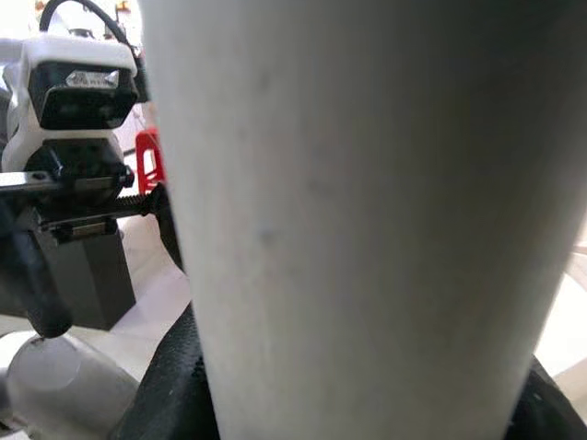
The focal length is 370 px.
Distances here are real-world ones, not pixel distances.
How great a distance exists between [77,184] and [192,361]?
16.3 centimetres

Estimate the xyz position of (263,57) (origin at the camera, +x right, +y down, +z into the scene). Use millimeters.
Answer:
(-4, -19, 44)

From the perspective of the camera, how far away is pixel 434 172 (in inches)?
1.82

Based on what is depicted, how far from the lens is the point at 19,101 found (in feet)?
0.595

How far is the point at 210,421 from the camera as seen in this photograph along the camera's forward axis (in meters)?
0.063

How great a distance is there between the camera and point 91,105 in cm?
17.6

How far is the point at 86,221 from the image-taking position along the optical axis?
208 mm

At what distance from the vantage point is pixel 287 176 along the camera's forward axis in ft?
0.158

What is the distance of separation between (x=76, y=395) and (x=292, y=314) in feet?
0.990

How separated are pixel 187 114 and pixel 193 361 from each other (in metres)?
0.042

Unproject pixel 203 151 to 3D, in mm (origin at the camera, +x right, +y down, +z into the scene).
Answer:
(-13, -10, 52)

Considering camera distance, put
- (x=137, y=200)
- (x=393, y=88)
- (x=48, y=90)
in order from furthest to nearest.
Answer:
(x=137, y=200), (x=48, y=90), (x=393, y=88)

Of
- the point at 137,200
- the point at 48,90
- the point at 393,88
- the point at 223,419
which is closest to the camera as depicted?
the point at 393,88

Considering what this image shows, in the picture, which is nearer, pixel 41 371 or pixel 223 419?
pixel 223 419

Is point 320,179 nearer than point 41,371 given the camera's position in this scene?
Yes

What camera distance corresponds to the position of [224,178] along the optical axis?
51 mm

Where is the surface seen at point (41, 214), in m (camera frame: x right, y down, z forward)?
(-0.130, -0.003, 0.192)

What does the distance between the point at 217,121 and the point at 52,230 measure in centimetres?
19.2

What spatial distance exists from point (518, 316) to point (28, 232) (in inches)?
7.91

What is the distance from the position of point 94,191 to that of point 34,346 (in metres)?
0.152

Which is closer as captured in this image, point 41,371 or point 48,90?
point 48,90

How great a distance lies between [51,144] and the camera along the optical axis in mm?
187

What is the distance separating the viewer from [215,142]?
50 millimetres
